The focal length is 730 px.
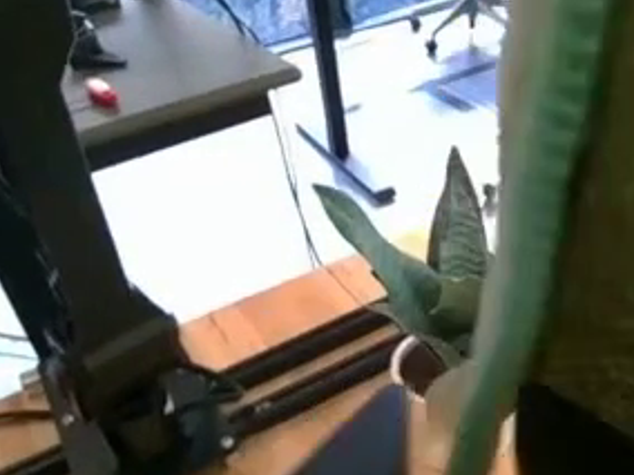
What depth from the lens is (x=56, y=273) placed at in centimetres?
46.8

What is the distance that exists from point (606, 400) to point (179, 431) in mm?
545

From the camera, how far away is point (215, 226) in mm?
2457

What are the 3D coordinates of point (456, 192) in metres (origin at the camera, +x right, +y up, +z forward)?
(0.106, 0.033, 0.537)

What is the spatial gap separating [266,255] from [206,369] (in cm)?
163.5

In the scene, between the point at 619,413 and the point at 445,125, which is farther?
the point at 445,125

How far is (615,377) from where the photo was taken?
85 millimetres

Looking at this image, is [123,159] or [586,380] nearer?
[586,380]

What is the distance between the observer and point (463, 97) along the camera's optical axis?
3.271 metres

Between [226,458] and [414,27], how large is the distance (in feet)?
11.269

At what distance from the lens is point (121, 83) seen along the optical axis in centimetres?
98.2

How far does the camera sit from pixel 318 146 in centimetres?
304.5

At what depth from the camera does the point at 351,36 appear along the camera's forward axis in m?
3.682

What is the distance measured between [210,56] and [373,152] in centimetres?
195.0

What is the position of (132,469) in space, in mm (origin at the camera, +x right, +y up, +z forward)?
(-146, -187, 586)

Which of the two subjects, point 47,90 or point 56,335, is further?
point 56,335

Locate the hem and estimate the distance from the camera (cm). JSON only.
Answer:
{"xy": [505, 335], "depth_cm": 8.5}

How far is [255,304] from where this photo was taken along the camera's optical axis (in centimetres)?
78.2
